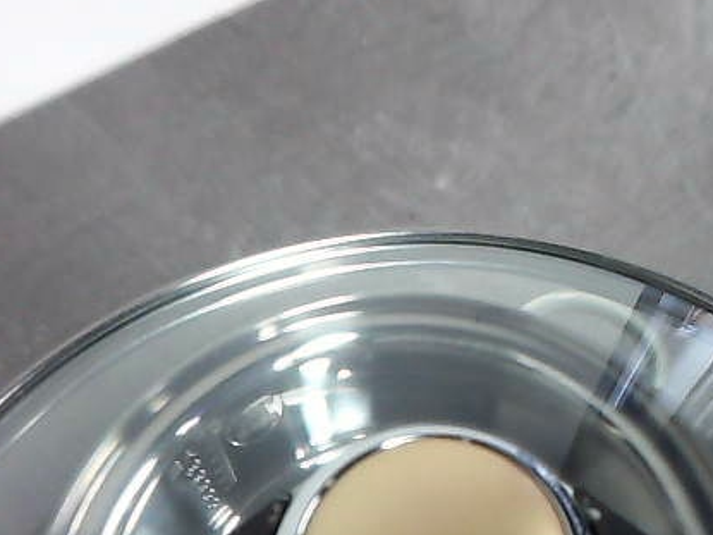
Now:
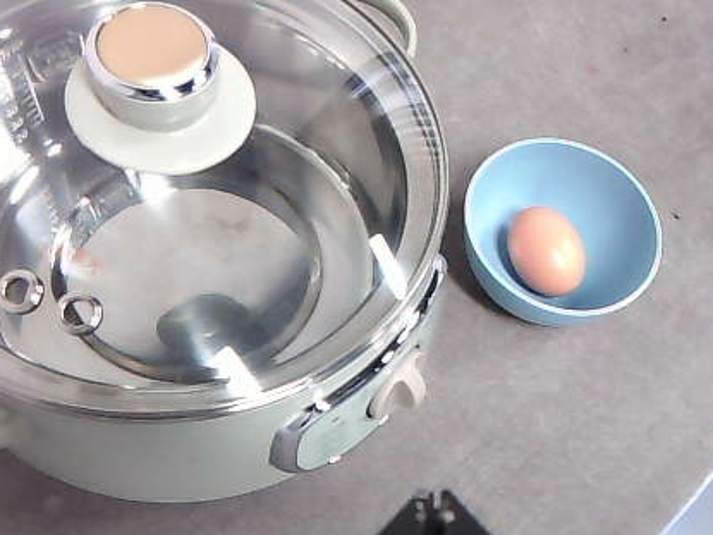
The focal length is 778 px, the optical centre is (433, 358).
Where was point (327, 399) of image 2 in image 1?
out of view
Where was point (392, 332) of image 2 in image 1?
out of view
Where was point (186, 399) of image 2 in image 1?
out of view
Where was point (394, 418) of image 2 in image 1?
out of view
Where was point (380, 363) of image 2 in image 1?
out of view
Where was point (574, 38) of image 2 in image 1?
out of view
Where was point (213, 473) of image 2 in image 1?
out of view
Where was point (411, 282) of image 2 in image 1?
out of view
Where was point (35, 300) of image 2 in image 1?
out of view
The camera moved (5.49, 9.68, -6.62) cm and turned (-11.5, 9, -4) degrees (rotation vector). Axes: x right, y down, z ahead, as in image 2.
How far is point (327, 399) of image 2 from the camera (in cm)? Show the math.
Match in image 1: out of view, so can't triangulate
Depth: about 32.1 cm
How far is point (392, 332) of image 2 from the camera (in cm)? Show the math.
Match in image 1: out of view, so can't triangulate
Depth: about 32.6 cm
